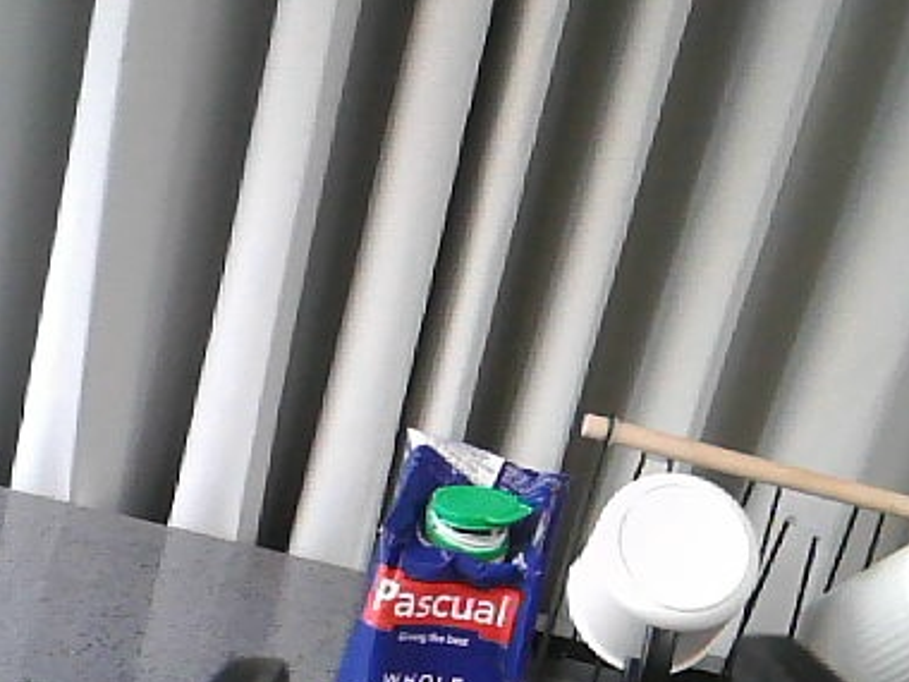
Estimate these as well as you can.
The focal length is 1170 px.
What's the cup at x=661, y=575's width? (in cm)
Maybe 8.4 centimeters.
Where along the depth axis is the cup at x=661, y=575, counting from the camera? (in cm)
Around 60.2 centimeters.
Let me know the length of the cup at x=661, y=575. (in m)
My estimate is 0.118 meters.
